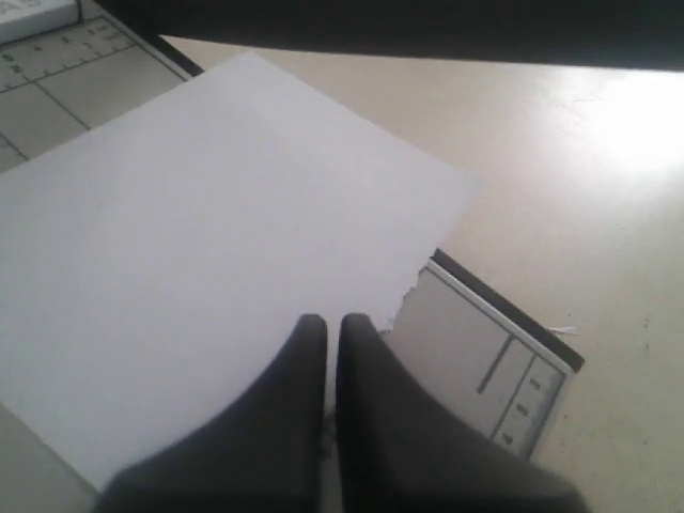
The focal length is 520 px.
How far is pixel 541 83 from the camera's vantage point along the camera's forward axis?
0.33 m

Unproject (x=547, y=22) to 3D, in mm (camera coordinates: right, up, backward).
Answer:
(44, 44, -112)

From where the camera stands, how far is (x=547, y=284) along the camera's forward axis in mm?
223

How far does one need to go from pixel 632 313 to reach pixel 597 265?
0.082 ft

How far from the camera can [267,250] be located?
0.498 feet

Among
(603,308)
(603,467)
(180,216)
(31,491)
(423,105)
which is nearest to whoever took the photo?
(31,491)

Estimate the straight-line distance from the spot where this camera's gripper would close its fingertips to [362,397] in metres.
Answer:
0.04

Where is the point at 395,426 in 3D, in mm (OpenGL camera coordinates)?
(7, -25, -69)

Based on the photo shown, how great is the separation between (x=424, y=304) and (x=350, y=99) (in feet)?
0.48

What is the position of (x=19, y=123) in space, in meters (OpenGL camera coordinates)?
(-0.095, 0.032, -0.158)

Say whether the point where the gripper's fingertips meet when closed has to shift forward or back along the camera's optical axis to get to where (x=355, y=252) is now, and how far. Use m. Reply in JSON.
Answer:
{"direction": "forward", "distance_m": 0.040}

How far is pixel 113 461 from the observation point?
110mm

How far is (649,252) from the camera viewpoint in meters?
0.25

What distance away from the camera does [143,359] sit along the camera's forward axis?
0.407 feet

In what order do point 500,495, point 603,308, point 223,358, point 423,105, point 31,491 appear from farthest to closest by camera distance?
point 423,105
point 603,308
point 223,358
point 31,491
point 500,495

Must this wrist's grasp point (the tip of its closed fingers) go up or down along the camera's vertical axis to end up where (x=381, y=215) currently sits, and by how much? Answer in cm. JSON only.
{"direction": "up", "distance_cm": 3.8}

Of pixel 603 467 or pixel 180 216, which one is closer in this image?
pixel 180 216

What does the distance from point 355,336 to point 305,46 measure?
0.315 feet

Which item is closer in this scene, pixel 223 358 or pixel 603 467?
pixel 223 358

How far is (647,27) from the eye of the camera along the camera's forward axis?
103mm

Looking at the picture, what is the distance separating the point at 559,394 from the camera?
0.485ft

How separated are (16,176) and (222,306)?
0.07 meters

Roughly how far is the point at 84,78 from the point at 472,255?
0.16 m

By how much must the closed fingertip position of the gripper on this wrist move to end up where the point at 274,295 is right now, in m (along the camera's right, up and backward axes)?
(-0.020, 0.015, -0.023)

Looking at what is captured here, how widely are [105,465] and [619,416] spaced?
170mm

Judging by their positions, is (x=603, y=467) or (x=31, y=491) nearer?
(x=31, y=491)

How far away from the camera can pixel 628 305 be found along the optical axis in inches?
8.89
